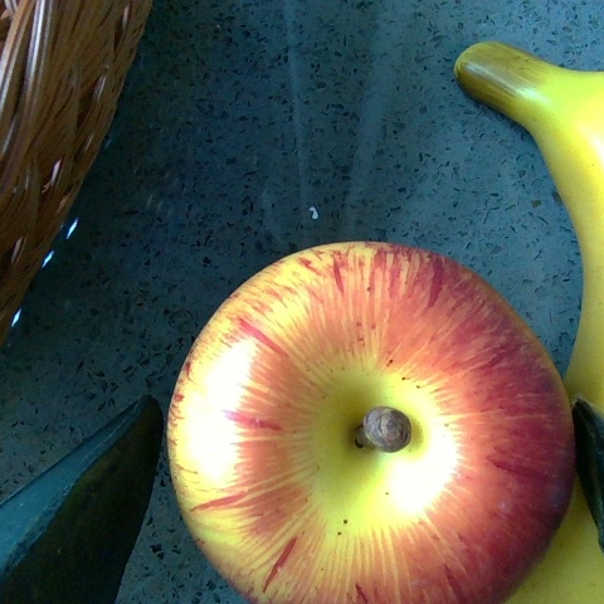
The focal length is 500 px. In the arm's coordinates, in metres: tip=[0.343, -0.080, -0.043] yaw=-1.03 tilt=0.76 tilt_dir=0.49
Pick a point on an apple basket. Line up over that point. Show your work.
Apple basket: pixel (18, 78)
Going straight down, the gripper lands at: (358, 413)
Error right in the picture ≈ -0.058 m
Error up in the picture ≈ 0.048 m
Picture right, in the arm's axes = (cos(yaw), sin(yaw)) = (cos(-1.03), sin(-1.03)) = (0.515, -0.857)
Picture up, in the arm's axes = (-sin(yaw), cos(yaw)) = (0.857, 0.515)
Move = error right × picture right + error up × picture up = -0.058 × (0.515, -0.857) + 0.048 × (0.857, 0.515) = (0.011, 0.074) m
Target = tip + move = (0.343, -0.080) + (0.011, 0.074) = (0.354, -0.006) m
Length of the move = √(0.011² + 0.074²) = 0.075 m
Lined up to begin with (within 0.02 m)? 0.075 ≥ 0.02, so no
